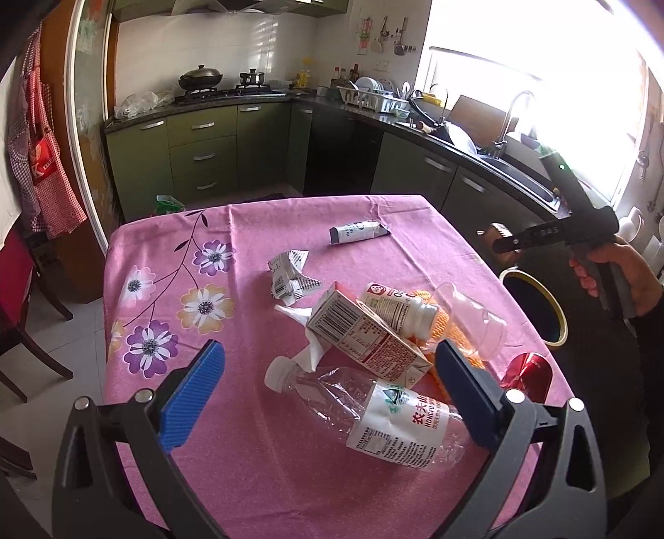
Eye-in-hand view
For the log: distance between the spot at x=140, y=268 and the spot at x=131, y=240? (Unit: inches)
2.7 inches

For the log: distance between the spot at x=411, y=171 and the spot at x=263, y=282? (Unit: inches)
37.0 inches

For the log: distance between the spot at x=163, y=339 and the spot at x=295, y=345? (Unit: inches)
6.0 inches

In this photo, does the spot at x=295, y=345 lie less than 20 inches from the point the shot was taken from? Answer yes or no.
yes

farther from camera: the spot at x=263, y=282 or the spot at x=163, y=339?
the spot at x=263, y=282

